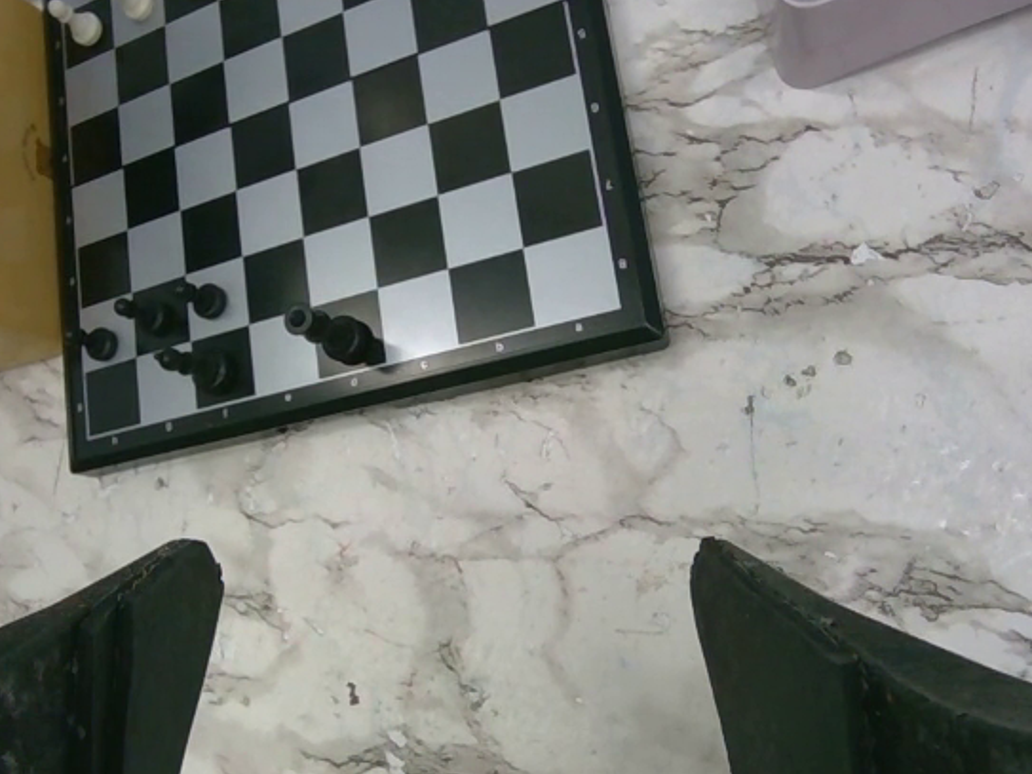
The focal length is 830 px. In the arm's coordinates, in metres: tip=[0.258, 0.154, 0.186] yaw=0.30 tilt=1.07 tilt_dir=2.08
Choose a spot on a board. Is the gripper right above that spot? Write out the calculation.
Board: at (343, 153)
Where the gripper would land: (630, 569)
Gap right in the picture ≈ -0.112 m
Gap up in the picture ≈ 0.177 m
Picture right, in the arm's axes = (cos(yaw), sin(yaw)) = (cos(0.30), sin(0.30)) = (0.955, 0.296)
Picture up, in the arm's axes = (-sin(yaw), cos(yaw)) = (-0.296, 0.955)
Move = gap right × picture right + gap up × picture up = -0.112 × (0.955, 0.296) + 0.177 × (-0.296, 0.955) = (-0.159, 0.136) m
Target = tip + move = (0.258, 0.154) + (-0.159, 0.136) = (0.099, 0.290) m
Distance to move = √((-0.159)² + 0.136²) = 0.209 m
Lined up (within 0.02 m)? 0.209 ≥ 0.02, so no
